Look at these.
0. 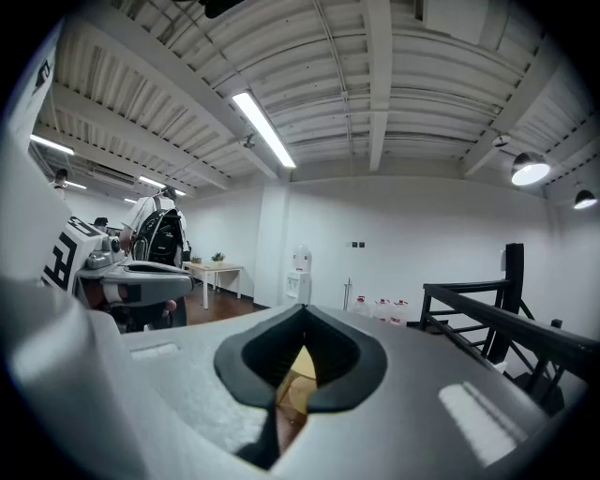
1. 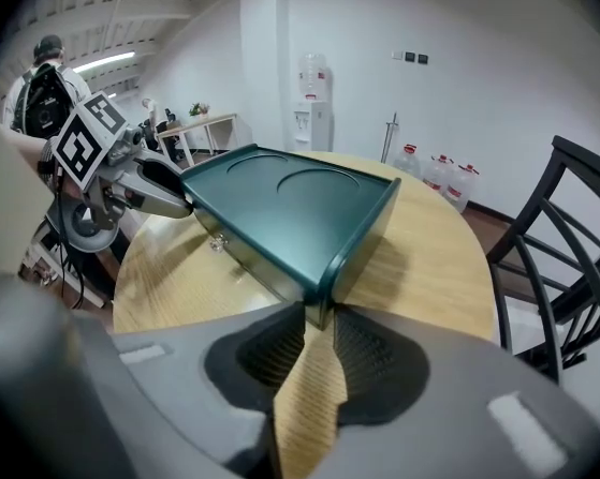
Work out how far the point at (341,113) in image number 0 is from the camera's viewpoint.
1.11 m.

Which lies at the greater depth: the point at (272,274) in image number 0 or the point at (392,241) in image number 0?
The point at (272,274) in image number 0.

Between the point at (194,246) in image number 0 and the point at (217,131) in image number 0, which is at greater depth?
The point at (194,246) in image number 0.

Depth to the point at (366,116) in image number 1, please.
1.27 m.

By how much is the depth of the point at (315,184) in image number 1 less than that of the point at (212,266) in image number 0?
2.22 m.

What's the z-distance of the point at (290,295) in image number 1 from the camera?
0.13 m.

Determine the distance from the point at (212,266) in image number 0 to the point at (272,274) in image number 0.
1.18 m.

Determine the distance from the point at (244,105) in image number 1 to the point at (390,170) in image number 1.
2.46 m.

